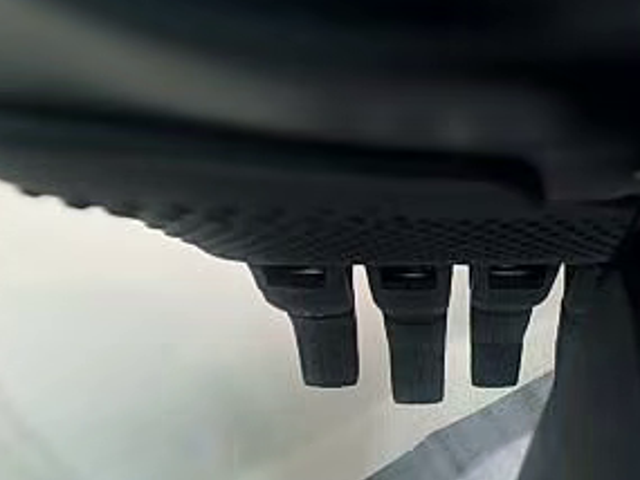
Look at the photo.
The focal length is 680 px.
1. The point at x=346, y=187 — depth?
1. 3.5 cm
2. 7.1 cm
2
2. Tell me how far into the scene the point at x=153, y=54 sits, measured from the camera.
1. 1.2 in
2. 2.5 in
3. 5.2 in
2
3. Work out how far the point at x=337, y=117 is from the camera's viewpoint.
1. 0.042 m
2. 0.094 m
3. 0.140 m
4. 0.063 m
4
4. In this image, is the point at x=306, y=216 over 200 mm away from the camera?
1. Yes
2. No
2
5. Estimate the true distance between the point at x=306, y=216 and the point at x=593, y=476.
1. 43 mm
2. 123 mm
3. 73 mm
1
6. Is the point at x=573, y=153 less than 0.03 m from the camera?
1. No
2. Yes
1
